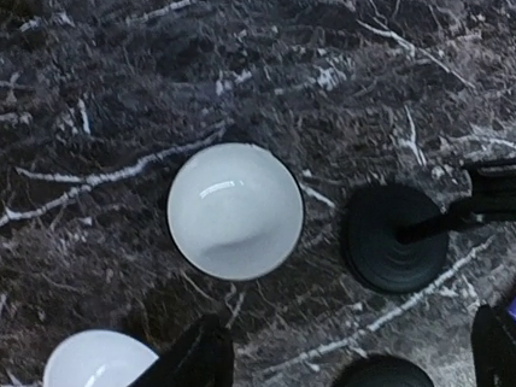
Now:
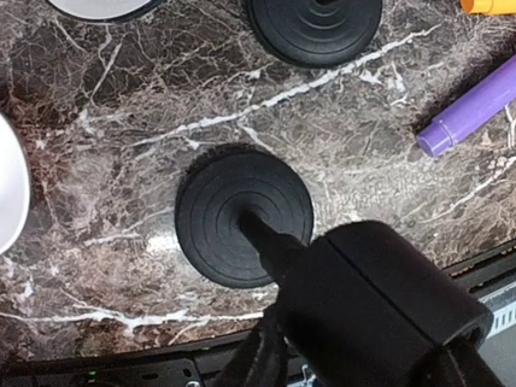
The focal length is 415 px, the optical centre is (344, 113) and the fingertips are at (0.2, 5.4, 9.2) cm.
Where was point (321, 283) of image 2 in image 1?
out of view
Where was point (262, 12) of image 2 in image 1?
[359, 259]
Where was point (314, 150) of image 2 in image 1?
[413, 357]
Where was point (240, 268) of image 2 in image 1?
out of view
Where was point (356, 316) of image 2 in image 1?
out of view
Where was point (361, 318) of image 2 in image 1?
out of view
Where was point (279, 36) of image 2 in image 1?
[375, 275]
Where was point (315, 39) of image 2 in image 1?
[402, 272]
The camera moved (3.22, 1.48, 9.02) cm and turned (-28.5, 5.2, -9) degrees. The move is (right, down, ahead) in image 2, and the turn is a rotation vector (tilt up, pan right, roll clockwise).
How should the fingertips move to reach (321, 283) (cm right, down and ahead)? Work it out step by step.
Same point in image 1: out of view, so can't triangulate
Depth ≈ 8.6 cm
Right of the camera ≈ -0.5 cm
Down from the camera ≈ 3.7 cm
From the fingertips = (right, down, depth) - fingertips = (-0.5, 3.7, 8.6) - (0.2, 5.4, 9.2) = (-0.7, -1.7, -0.6) cm
Would the fingertips close on that exact spot? maybe
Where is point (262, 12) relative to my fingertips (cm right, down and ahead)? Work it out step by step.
Same point in image 1: (359, 259)
Lens distortion: small
With the camera's turn undone = (359, 259) rotated by (28.5, -5.2, 9) degrees = (315, 45)
Parallax in x = 315 - 262 = 53 px
Pixels from centre = 315 - 344 = -29 px
Depth = (focal length × move right - pixels from centre × move ahead) / parallax = (415 × 3.22 - (-29) × 9.02) / 53 = (1336.3 - (-261.58)) / 53 = 1597.88 / 53 = 30.1 cm
Right of the camera ≈ -6.2 cm
Down from the camera ≈ -7.6 cm
From the fingertips = (right, down, depth) - fingertips = (-6.2, -7.6, 30.1) - (0.2, 5.4, 9.2) = (-6.4, -13.0, 20.9) cm
Would the fingertips close on that exact spot? no
